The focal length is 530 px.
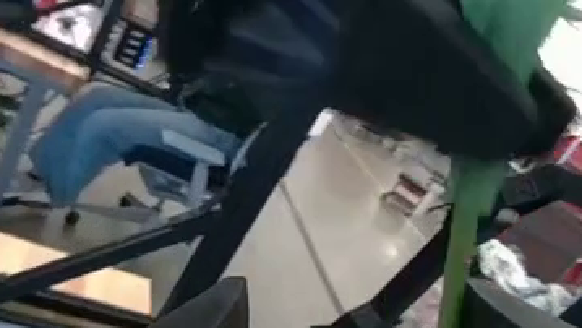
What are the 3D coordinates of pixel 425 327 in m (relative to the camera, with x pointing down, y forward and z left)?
(0.876, 2.730, -0.726)

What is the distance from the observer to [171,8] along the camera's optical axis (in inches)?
4.41

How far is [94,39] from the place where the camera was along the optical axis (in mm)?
1717

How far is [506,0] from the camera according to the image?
93mm

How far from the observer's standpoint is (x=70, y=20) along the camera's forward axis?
73.42 inches

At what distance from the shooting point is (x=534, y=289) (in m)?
2.543

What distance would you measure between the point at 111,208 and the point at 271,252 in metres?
1.081

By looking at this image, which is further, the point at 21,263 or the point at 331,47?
the point at 21,263

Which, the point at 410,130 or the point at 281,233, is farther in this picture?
the point at 281,233

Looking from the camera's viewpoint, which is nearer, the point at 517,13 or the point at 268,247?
the point at 517,13

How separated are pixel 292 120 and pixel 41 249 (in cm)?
42.7

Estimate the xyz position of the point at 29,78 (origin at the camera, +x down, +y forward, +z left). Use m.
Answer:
(-0.231, 1.494, 0.717)

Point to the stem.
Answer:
(445, 323)

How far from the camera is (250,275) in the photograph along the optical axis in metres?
2.769

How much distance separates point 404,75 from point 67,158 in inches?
82.75

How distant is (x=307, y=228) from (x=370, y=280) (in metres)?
0.587

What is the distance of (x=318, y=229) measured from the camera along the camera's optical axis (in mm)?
3865

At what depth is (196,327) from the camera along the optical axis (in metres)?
0.078
